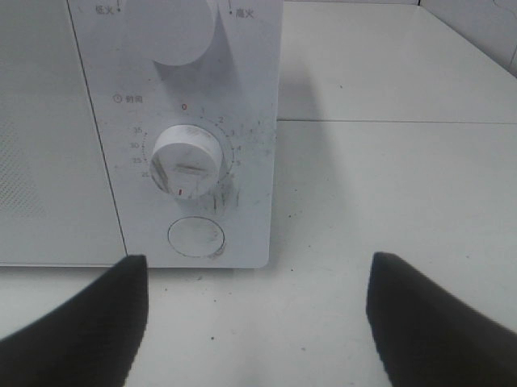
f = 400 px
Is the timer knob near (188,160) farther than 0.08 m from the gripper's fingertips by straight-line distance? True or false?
true
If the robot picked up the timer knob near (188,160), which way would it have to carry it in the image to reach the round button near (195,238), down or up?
down
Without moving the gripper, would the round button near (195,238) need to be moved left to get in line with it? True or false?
false
